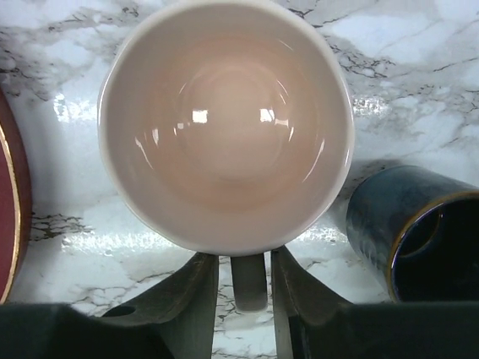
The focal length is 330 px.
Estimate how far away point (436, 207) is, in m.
0.13
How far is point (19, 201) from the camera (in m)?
0.18
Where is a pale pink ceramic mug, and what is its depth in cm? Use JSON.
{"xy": [226, 127], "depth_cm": 14.7}
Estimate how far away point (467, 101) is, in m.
0.20
